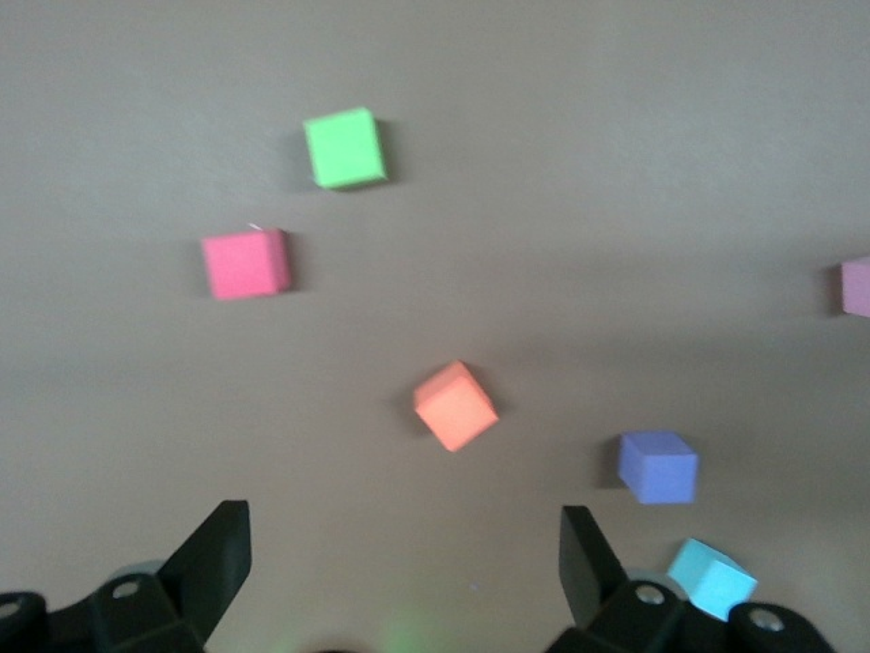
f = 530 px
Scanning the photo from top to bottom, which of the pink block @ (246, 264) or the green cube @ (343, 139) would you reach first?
The green cube

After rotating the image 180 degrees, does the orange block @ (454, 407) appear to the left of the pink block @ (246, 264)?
Yes

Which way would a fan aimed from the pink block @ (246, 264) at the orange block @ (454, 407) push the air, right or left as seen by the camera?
Right

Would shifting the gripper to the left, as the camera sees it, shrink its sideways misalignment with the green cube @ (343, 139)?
Yes

